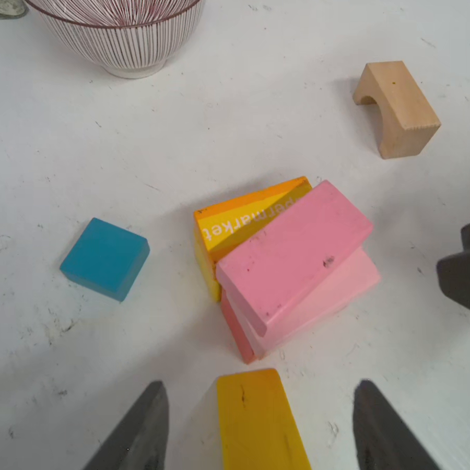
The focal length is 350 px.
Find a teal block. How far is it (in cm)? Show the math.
Position in the image: (105, 259)
Opposite edges: (75, 243), (138, 274)
Span in pixels = sqrt((138 - 75)**2 + (274 - 243)**2) = 70 px
Real span ~ 3.4 cm
Depth = focal length * real span / span in pixels = 350 * 3.4 / 70 = 17.0 cm
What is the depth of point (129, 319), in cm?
17.2
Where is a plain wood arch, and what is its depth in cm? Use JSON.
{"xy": [398, 110], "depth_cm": 22.8}
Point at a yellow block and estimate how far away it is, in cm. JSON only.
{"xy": [257, 430], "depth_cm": 13.2}
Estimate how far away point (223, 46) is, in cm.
28.7
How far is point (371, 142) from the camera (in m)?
0.251
